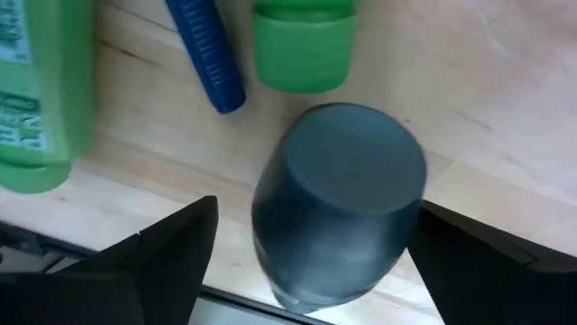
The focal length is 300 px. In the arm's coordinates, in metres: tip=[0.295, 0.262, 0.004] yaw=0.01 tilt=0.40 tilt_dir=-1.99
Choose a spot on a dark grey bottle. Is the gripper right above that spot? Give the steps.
Dark grey bottle: pixel (339, 193)
Going straight down, the gripper lands at: (315, 211)
Offset right in the picture: about 0.006 m
Offset up in the picture: about 0.029 m
Picture right, in the arm's axes = (cos(yaw), sin(yaw)) = (cos(0.01), sin(0.01)) = (1.000, 0.010)
Picture up, in the arm's axes = (-sin(yaw), cos(yaw)) = (-0.010, 1.000)
Move = offset right * picture right + offset up * picture up = 0.006 * (1.000, 0.010) + 0.029 * (-0.010, 1.000) = (0.006, 0.029) m
New position = tip + move = (0.295, 0.262) + (0.006, 0.029) = (0.301, 0.291) m
Length of the move = sqrt(0.006^2 + 0.029^2) = 0.030 m
Lined up (within 0.02 m)? 0.030 >= 0.02, so no
